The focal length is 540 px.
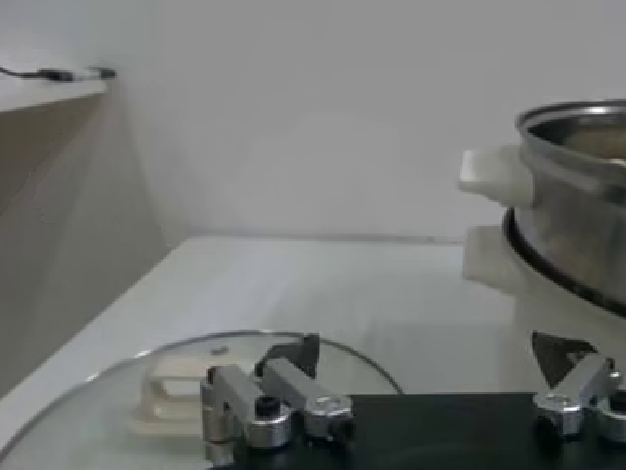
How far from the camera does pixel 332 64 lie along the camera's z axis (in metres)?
0.649

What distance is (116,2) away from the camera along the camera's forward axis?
0.683m

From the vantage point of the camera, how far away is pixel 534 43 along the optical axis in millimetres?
584

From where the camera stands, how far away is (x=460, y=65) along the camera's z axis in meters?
0.614

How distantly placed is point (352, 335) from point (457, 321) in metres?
0.107

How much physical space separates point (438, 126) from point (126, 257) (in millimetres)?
482

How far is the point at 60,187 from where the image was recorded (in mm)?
795

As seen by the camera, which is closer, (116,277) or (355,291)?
(355,291)

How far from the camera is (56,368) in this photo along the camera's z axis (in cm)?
50.5

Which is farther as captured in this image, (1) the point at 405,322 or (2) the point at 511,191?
(1) the point at 405,322

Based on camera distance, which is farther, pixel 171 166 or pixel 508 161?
pixel 171 166

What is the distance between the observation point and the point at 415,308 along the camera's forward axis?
0.551m

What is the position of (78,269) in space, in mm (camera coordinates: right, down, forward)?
(-335, 49, 842)

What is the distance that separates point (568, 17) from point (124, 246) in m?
0.660

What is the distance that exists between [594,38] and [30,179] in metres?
0.759

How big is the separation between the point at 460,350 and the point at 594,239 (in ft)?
0.828

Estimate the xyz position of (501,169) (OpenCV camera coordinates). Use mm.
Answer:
(114, -39, 310)

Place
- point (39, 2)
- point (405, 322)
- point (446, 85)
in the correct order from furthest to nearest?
1. point (39, 2)
2. point (446, 85)
3. point (405, 322)

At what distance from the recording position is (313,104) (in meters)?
0.674

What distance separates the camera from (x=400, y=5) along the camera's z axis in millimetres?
605

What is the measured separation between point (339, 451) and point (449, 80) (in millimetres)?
557

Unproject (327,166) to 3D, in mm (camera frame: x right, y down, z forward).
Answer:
(21, -89, 699)

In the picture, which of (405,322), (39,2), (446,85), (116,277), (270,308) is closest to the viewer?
(405,322)
